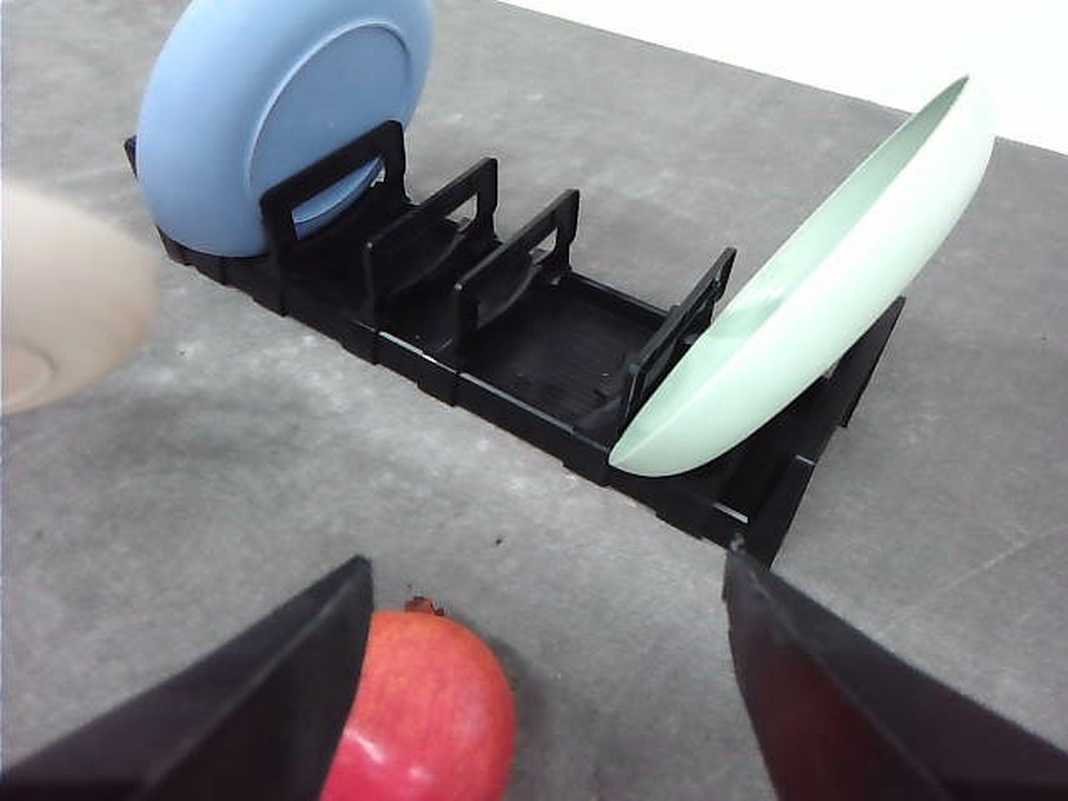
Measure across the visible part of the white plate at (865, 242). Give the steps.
Actual size ~ 15.8 cm
Opposite edges: (648, 475), (987, 113)
Size in the image = sqrt((987 - 648)**2 + (475 - 113)**2) = 496 px
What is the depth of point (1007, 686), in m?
0.30
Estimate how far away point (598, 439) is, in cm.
35.0
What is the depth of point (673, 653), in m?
0.31
